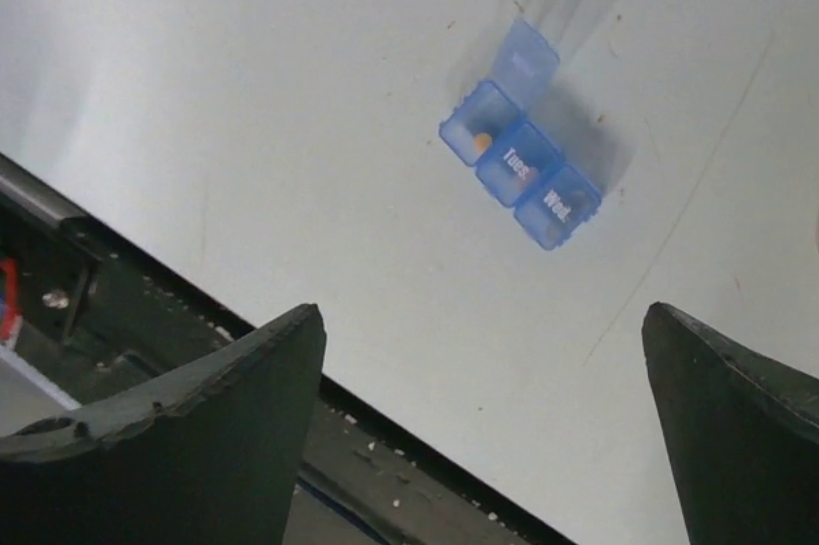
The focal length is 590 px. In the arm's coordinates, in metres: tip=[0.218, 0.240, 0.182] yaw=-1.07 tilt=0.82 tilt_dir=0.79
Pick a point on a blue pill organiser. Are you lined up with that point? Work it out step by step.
Blue pill organiser: at (499, 141)
Where the gripper would land if lowered straight down: (579, 246)
Gap right in the picture: about -0.037 m
Gap up in the picture: about 0.053 m
Picture right, in the arm's axes = (cos(yaw), sin(yaw)) = (cos(-1.07), sin(-1.07)) = (0.480, -0.877)
Picture up, in the arm's axes = (-sin(yaw), cos(yaw)) = (0.877, 0.480)
Move = gap right * picture right + gap up * picture up = -0.037 * (0.480, -0.877) + 0.053 * (0.877, 0.480) = (0.029, 0.058) m
Target = tip + move = (0.218, 0.240) + (0.029, 0.058) = (0.247, 0.298) m
Length of the move = sqrt(0.029^2 + 0.058^2) = 0.065 m
Lined up (within 0.02 m)? 0.065 >= 0.02, so no
